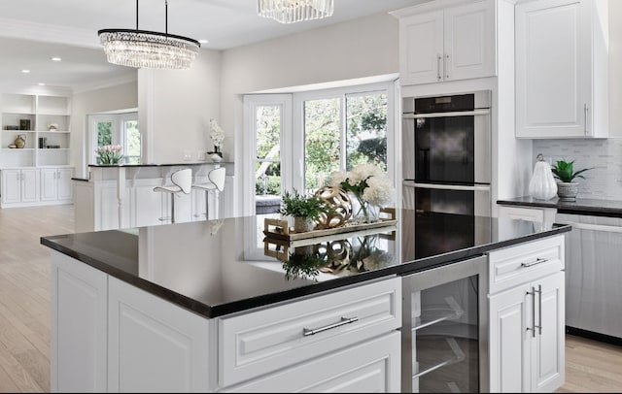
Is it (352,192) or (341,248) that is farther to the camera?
(352,192)

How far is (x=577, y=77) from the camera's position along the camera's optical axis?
12.2 feet

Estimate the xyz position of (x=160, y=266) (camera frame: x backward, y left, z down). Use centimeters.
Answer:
(-166, 46, 21)

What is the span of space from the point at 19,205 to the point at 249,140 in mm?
7312

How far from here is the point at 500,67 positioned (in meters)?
3.89

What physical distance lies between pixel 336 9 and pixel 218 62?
263 cm

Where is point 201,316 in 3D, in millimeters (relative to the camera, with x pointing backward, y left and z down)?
(-1283, 261, 287)

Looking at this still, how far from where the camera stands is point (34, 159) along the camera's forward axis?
12.4 metres

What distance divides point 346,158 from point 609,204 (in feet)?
10.4

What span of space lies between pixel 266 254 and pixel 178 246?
361mm

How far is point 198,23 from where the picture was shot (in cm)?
587

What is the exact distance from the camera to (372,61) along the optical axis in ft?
17.8

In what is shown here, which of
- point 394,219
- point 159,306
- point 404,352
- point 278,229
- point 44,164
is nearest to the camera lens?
point 159,306

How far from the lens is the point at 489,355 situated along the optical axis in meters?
2.03

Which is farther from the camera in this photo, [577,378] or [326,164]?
[326,164]

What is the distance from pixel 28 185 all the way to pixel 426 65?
10.6 meters

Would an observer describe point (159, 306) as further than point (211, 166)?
No

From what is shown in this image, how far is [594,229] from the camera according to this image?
347cm

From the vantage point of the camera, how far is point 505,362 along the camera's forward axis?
210 centimetres

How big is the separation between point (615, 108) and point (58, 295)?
3.71m

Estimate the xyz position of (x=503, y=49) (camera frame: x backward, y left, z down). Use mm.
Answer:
(-3932, -1411, -1084)

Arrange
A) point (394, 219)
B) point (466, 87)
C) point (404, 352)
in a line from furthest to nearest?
point (466, 87)
point (394, 219)
point (404, 352)

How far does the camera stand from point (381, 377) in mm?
1637
